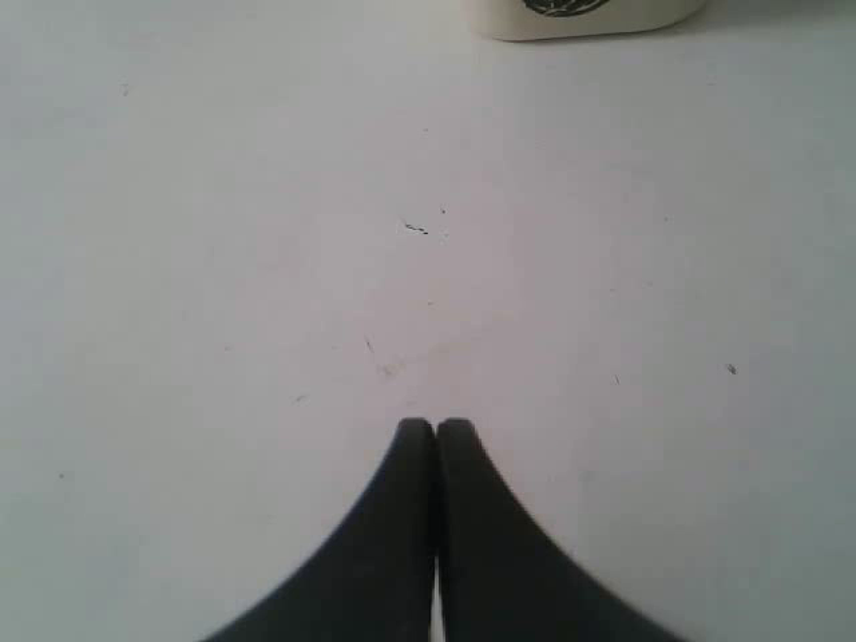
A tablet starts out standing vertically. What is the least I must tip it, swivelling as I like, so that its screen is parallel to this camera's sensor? About 51 deg.
